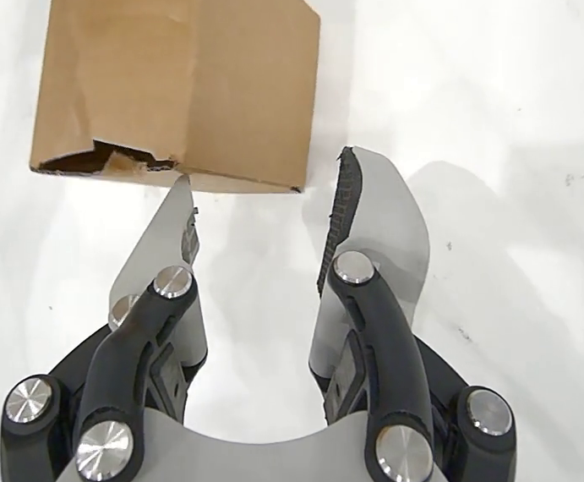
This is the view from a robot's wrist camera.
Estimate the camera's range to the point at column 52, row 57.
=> about 13.7 centimeters
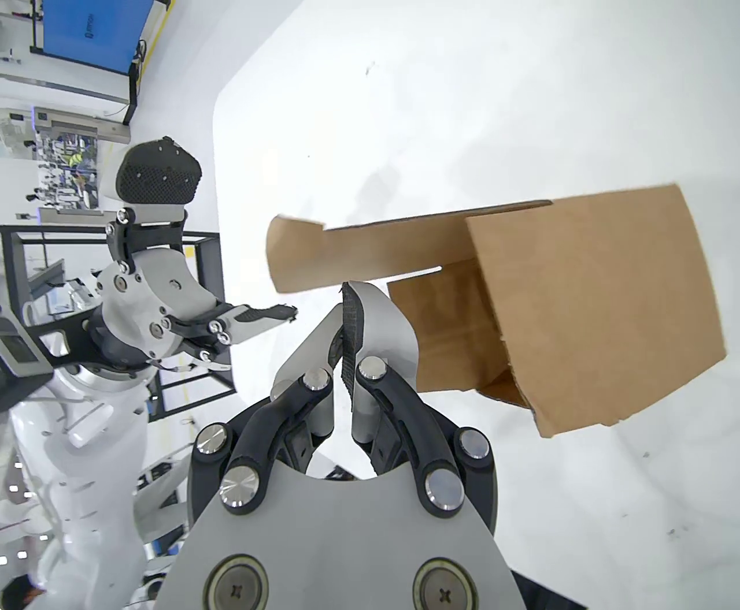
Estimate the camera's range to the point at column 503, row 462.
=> about 22.1 centimeters
